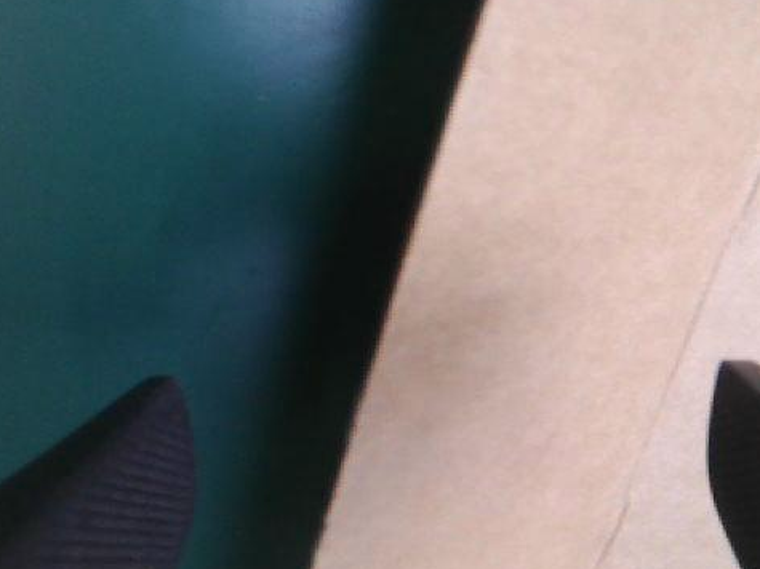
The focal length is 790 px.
1. how much further forward from the fingertips to the point at (116, 115)
Give it in centimetres. Round it.
approximately 4 centimeters
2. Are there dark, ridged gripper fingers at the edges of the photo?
Yes, on both sides
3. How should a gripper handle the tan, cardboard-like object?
Grip it gently by its opposite sides so that it doesn't get crushed or bent.
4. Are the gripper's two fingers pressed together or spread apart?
Spread apart
